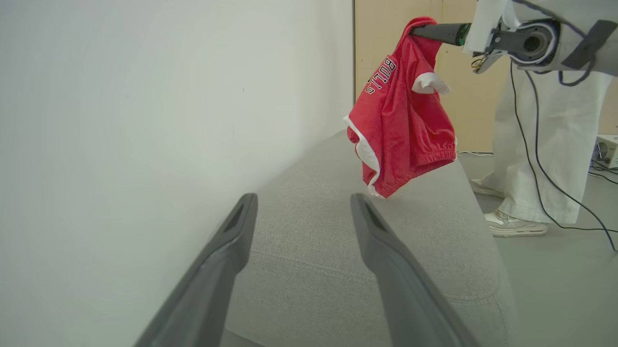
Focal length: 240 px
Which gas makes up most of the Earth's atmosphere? Nitrogen makes up most of the Earth's atmosphere.
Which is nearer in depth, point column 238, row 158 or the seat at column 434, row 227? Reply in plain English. The seat at column 434, row 227 is in front.
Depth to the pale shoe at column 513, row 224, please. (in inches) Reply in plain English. Approximately 33.8 inches.
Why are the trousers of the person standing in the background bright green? The trousers of that person are not bright green; they are a pale, off-white colour.
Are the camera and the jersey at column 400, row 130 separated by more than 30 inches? no
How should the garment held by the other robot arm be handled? It should be grasped gently by the fabric and kept clear of the nearby cables so that it does not snag.
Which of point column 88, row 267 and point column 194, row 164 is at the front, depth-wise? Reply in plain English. Point column 88, row 267 is closer.
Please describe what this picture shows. Beyond the two dark gripper fingers in the foreground, a robot arm holds a red garment with white trim above a grey padded surface beside a white wall, while a person in pale trousers and shoes stands in the background.
